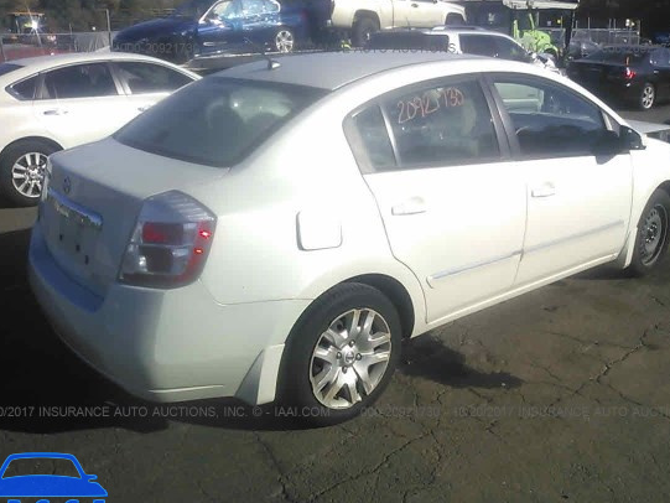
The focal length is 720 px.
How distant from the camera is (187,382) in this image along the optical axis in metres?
2.93

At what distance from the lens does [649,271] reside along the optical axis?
532cm

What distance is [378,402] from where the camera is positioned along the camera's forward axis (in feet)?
11.9

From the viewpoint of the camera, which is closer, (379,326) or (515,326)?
(379,326)

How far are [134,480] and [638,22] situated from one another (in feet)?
167

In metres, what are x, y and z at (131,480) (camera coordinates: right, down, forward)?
(-0.85, 0.96, 3.00)

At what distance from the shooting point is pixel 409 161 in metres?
3.49

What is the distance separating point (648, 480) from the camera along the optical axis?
2.98m

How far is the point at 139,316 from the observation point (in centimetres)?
281

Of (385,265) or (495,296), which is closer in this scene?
(385,265)

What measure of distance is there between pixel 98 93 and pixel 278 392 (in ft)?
18.3

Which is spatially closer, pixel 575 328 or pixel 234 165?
pixel 234 165

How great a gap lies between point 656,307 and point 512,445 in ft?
6.89

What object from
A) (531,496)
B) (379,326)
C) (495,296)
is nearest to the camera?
(531,496)

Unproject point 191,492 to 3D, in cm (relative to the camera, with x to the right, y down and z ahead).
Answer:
(-59, 99, 293)

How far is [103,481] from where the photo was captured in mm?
3000

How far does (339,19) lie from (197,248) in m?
15.8

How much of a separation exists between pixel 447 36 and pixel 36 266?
9701 millimetres

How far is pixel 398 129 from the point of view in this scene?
349 centimetres

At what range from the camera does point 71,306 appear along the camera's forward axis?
3.09 m

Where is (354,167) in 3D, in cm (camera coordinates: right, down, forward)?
(9, -38, 326)

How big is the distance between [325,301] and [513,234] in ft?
4.31

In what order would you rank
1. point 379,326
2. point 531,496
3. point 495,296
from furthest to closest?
point 495,296, point 379,326, point 531,496
